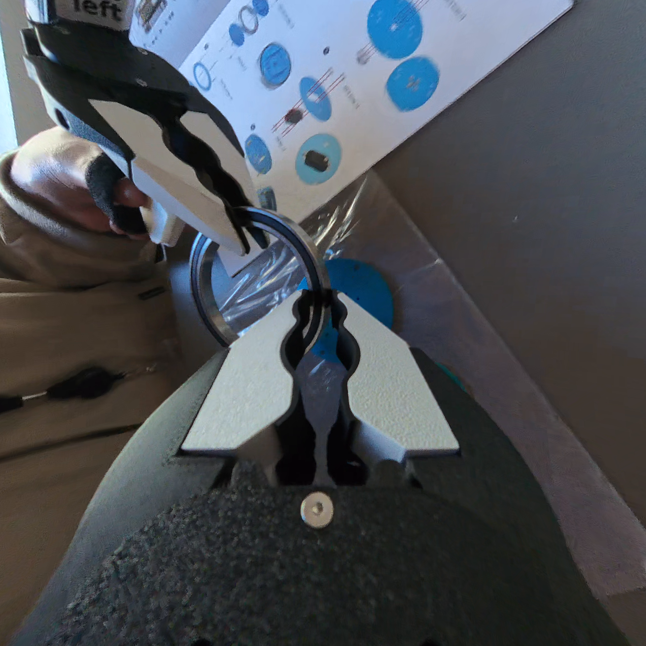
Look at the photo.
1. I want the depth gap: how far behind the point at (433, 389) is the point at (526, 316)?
The depth of the point at (526, 316) exceeds that of the point at (433, 389) by 8.9 cm.
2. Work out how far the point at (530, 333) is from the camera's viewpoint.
The z-distance from the camera to the point at (530, 333) is 16.7 cm.
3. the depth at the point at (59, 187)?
The point at (59, 187) sits 18.2 cm from the camera.
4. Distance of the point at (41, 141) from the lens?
The point at (41, 141) is at a depth of 17.1 cm.
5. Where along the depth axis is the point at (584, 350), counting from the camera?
Looking through the camera, the point at (584, 350) is about 15.8 cm away.
